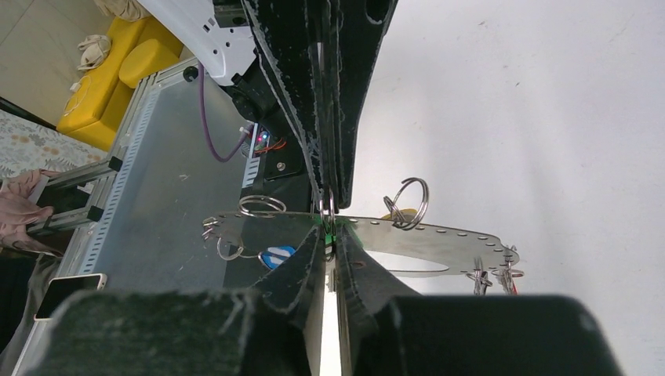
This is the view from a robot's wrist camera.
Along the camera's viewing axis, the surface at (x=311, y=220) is fifteen centimetres out.
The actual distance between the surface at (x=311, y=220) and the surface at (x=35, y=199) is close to ninety-eight centimetres.
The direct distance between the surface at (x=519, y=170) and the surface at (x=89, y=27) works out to three hundred twenty-one centimetres.
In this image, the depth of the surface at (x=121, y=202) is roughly seventy centimetres.
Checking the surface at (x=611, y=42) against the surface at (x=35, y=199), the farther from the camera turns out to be the surface at (x=35, y=199).
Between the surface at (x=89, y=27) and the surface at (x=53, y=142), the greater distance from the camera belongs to the surface at (x=89, y=27).
